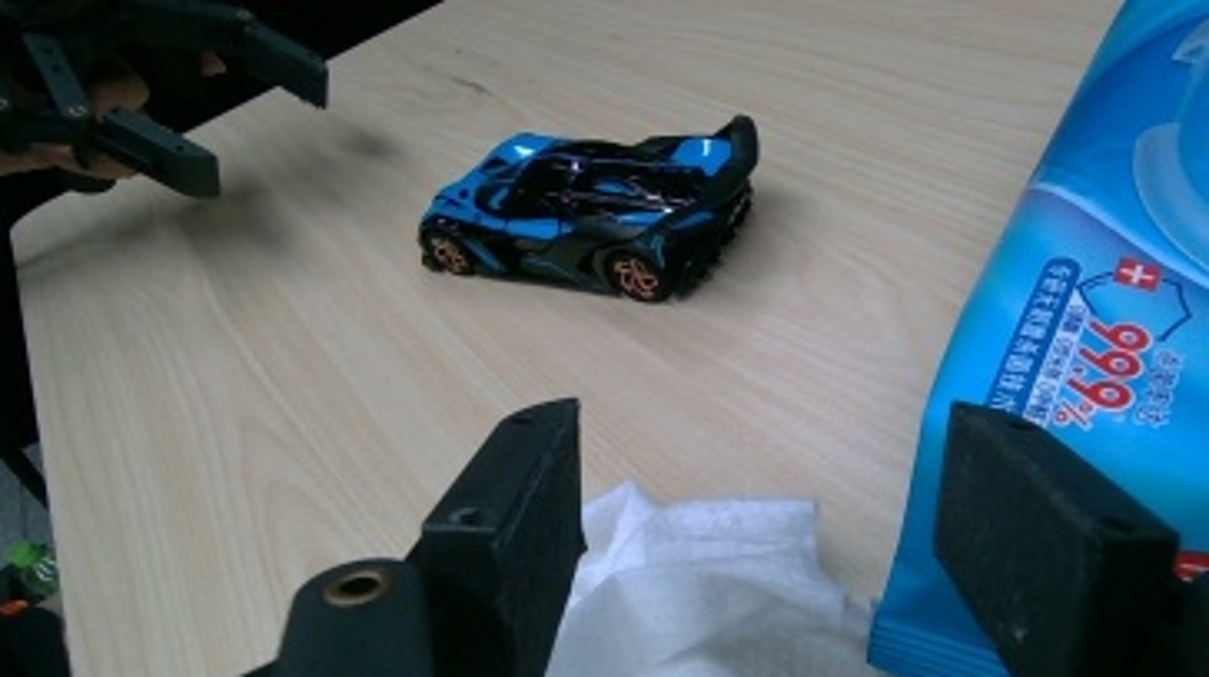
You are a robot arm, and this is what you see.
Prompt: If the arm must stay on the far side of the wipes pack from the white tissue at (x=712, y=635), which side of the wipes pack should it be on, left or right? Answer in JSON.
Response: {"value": "right"}

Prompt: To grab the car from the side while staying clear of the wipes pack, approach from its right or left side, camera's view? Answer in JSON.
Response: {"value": "left"}

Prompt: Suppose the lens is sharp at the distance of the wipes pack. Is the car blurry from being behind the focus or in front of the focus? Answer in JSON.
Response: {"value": "behind the focus"}

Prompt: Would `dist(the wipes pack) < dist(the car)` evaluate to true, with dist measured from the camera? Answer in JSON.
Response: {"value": "yes"}

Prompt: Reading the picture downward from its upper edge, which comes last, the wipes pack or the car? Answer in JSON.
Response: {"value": "the wipes pack"}

